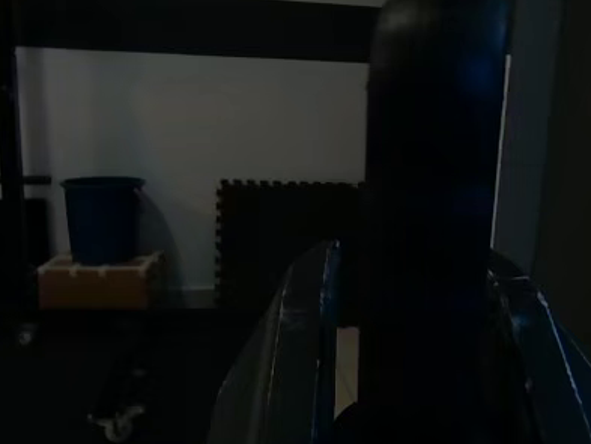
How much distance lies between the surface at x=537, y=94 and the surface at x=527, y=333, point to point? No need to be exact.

31 in

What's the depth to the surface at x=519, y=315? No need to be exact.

3 in

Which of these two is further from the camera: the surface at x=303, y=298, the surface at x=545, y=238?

the surface at x=545, y=238

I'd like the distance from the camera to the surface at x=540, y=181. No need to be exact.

32 in

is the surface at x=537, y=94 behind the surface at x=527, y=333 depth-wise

yes

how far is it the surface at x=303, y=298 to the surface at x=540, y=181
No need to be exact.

32 in

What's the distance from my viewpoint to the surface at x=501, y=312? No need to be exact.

3 in

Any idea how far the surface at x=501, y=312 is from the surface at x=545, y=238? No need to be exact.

32 in

